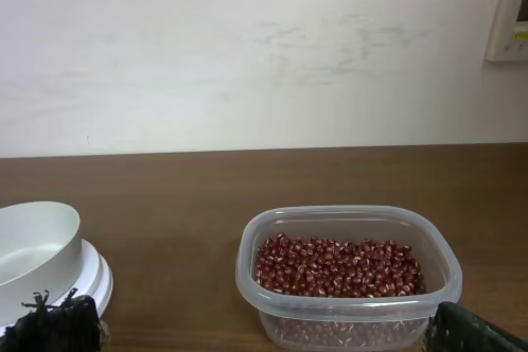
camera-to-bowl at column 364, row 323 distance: 22.0 centimetres
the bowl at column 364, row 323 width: 15.5 centimetres
